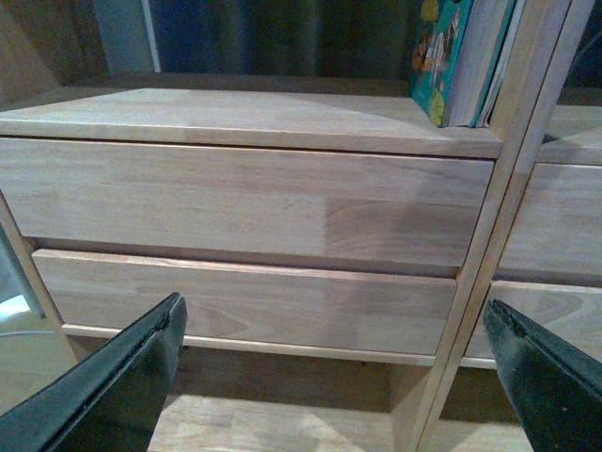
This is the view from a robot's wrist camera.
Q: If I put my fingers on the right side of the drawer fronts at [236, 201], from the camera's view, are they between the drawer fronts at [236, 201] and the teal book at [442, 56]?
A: yes
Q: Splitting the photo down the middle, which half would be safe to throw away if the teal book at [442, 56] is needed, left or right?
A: left
